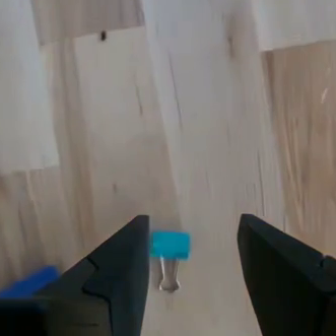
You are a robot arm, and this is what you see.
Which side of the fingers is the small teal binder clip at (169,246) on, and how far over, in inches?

Left: 0.4 in

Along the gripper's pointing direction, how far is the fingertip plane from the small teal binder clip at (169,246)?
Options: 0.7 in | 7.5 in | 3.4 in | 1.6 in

0.7 in

